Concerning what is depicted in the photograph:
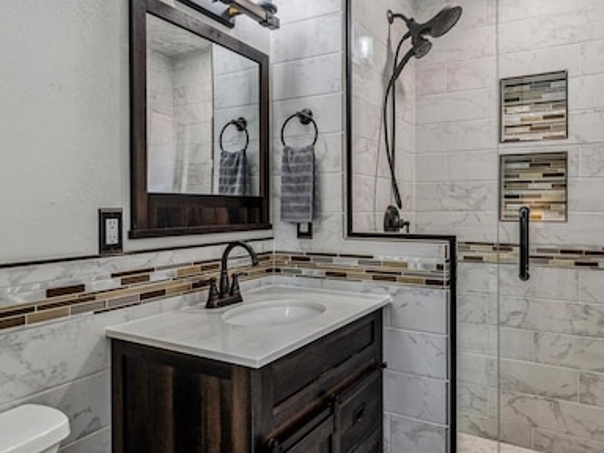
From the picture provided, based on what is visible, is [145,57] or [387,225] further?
[387,225]

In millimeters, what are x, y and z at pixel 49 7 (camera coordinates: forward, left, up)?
(1201, 657, 577)

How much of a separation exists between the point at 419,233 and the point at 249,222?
0.72 meters

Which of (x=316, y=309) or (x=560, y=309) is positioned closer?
(x=316, y=309)

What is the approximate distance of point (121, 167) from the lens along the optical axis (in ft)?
4.55

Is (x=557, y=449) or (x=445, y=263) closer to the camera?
(x=445, y=263)

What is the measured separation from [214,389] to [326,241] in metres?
0.90

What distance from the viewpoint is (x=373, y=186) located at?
1989mm

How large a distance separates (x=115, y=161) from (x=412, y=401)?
1.36m

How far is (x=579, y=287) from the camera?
1995 millimetres

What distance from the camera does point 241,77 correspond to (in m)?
1.83

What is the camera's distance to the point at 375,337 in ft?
5.48

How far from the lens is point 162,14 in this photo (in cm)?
148

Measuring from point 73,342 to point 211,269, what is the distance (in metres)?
0.55

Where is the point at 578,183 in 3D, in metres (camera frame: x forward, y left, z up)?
(1.98, -1.30, 0.20)

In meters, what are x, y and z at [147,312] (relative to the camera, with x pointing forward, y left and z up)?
(1.46, 0.49, -0.27)

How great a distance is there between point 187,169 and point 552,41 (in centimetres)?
178

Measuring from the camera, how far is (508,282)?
2027 mm

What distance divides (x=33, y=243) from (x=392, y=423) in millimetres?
1391

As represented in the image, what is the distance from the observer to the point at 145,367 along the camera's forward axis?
130 centimetres

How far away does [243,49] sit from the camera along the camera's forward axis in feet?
5.98
